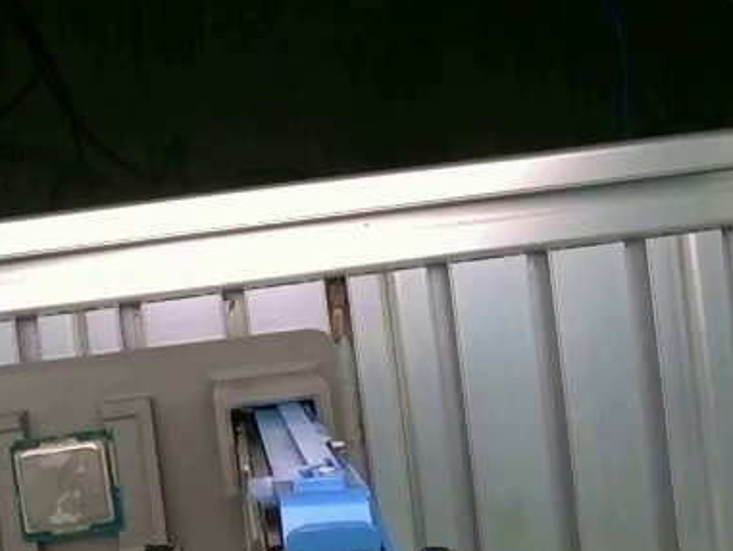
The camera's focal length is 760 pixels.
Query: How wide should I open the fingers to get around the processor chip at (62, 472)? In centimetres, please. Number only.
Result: 3.5
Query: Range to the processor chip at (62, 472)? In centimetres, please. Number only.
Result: 27.1
